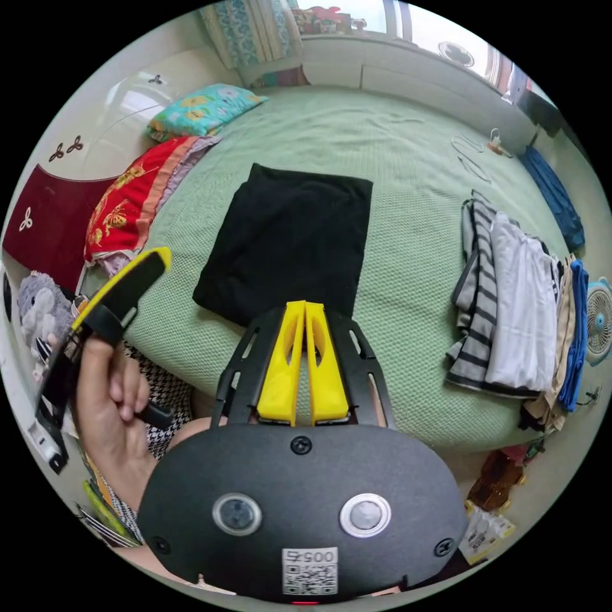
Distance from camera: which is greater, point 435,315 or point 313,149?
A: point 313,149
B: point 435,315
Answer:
A: point 313,149
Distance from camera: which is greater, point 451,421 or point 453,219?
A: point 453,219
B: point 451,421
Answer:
A: point 453,219
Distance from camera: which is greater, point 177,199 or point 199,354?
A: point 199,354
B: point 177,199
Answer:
B: point 177,199
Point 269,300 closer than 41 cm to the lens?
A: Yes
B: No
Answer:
A: Yes
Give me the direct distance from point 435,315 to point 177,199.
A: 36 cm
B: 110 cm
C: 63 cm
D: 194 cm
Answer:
C: 63 cm
